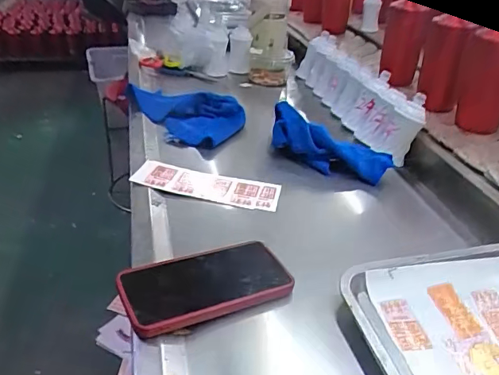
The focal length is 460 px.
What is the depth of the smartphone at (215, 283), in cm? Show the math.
Edges: (124, 309), (285, 267)
Physical span parallel to the image plane ≈ 16.7 cm
Span in pixels = √((285 - 124)² + (309 - 267)²) = 166 px
Depth = focal length · physical span / span in pixels = 460 · 16.7 / 166 = 46.3 cm
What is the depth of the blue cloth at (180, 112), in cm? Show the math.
Edges: (137, 106), (245, 117)
Physical span parallel to the image plane ≈ 20.1 cm
Span in pixels = √((245 - 137)² + (117 - 106)²) = 109 px
Depth = focal length · physical span / span in pixels = 460 · 20.1 / 109 = 84.8 cm
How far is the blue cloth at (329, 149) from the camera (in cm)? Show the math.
Edges: (274, 106), (391, 167)
Physical span parallel to the image plane ≈ 21.7 cm
Span in pixels = √((391 - 274)² + (167 - 106)²) = 132 px
Depth = focal length · physical span / span in pixels = 460 · 21.7 / 132 = 75.6 cm
